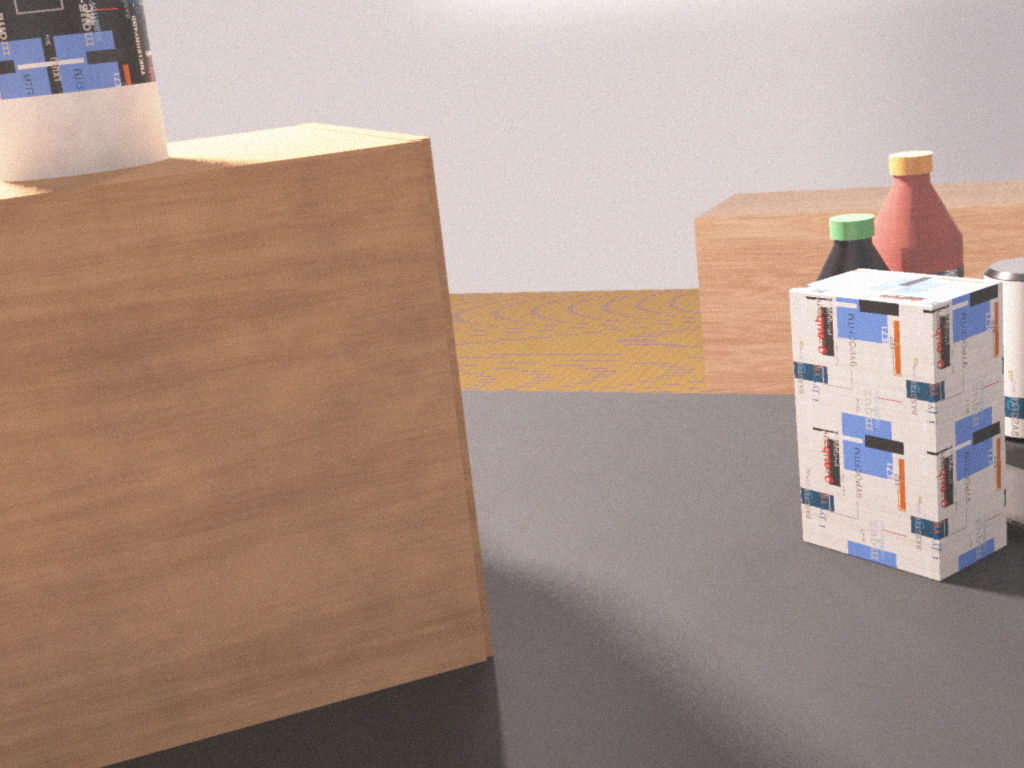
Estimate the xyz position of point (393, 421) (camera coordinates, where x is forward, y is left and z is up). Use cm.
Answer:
(67.3, 5.9, -1.9)

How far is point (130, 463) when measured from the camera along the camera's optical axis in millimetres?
630

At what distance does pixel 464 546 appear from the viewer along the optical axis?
2.301 feet

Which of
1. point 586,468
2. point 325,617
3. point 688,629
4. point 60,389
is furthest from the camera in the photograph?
point 586,468

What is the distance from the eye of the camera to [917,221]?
963 millimetres

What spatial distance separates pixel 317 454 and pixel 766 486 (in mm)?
380

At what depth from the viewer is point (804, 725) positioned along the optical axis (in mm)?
621

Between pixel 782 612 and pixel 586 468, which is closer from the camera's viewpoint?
pixel 782 612

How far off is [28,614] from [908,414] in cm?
46.5

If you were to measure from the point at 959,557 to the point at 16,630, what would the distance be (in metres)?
0.50

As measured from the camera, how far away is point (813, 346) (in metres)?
0.78

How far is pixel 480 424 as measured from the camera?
3.760 ft

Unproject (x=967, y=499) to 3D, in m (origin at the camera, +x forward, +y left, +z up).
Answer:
(0.757, -0.255, -0.065)

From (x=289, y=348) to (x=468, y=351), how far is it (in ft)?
14.52

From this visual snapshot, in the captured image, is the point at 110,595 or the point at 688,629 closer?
the point at 110,595

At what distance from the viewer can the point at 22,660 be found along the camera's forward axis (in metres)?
0.63

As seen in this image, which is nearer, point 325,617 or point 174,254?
point 174,254

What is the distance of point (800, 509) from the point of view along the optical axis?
0.88 meters

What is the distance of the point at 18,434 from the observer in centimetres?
60.9

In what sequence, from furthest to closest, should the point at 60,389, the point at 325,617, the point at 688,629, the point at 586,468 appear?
the point at 586,468 → the point at 688,629 → the point at 325,617 → the point at 60,389

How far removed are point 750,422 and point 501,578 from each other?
0.33 m

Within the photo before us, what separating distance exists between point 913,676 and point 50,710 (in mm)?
413

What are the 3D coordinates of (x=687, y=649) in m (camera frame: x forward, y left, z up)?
(0.707, -0.092, -0.139)
